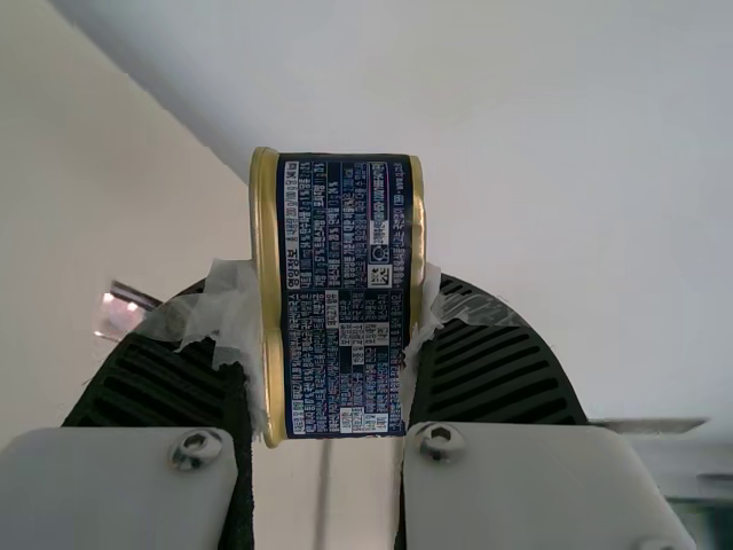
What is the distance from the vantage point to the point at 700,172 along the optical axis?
54.5 centimetres

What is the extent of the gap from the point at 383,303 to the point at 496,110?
477 mm

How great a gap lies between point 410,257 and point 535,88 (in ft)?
1.52

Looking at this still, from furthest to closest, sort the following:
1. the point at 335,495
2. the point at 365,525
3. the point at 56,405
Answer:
the point at 365,525, the point at 335,495, the point at 56,405

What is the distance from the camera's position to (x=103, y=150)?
1.340 ft

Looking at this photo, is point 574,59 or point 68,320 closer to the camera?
point 68,320

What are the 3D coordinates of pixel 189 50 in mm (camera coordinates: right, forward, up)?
(-196, 488, 238)

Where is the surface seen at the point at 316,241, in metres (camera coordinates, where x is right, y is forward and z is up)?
(-0.013, 0.114, 0.007)

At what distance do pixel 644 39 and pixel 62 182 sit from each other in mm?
555

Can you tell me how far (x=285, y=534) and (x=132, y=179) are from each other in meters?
0.52

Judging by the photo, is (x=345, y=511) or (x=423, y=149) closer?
(x=423, y=149)

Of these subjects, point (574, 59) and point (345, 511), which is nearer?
point (574, 59)

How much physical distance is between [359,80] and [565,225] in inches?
14.14

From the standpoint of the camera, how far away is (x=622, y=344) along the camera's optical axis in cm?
91.8

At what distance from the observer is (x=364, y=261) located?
11.6 centimetres

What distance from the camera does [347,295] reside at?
4.60 inches

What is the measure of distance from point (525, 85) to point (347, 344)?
0.47 meters

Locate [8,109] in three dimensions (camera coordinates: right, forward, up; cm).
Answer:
(-27.3, 33.7, 12.0)

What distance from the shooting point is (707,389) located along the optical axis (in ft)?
3.41

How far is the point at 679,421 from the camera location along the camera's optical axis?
1.15 metres

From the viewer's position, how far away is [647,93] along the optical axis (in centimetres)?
47.1

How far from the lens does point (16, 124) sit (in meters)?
0.34

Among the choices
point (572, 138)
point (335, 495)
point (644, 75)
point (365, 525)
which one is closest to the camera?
point (644, 75)
